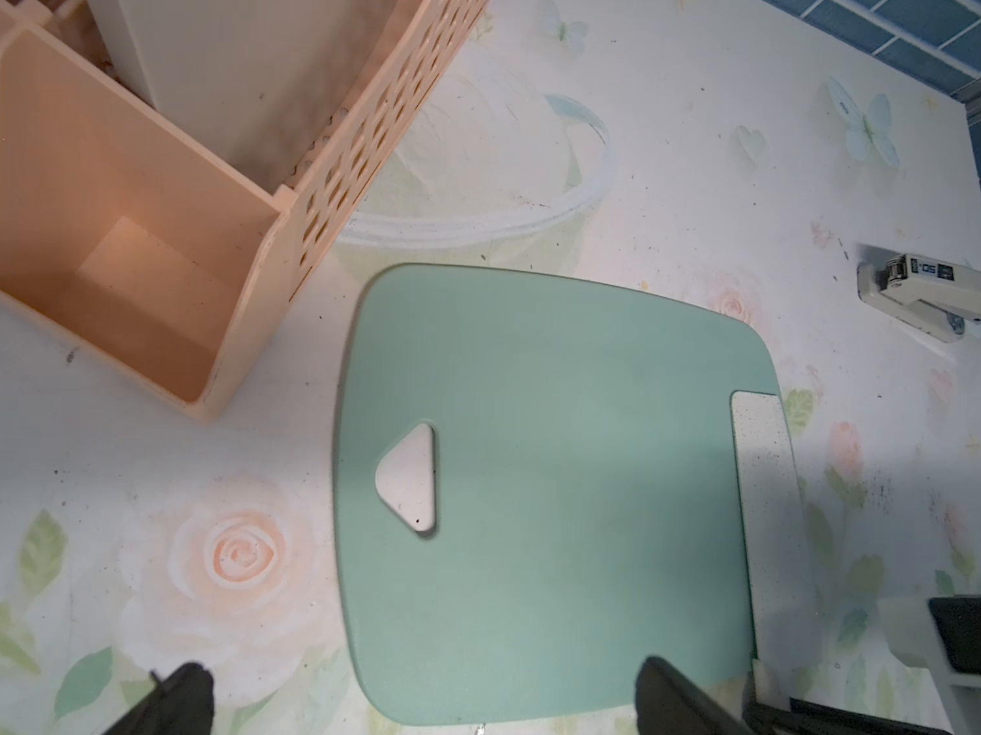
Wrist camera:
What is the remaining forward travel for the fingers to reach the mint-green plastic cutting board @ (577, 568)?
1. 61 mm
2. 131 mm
2. 131 mm
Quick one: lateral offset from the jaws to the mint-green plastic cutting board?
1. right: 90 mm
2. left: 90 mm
1. right: 90 mm
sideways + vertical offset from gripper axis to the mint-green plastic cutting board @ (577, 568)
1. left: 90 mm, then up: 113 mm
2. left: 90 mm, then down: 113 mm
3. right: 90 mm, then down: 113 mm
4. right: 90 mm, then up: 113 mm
3. right: 90 mm, then down: 113 mm
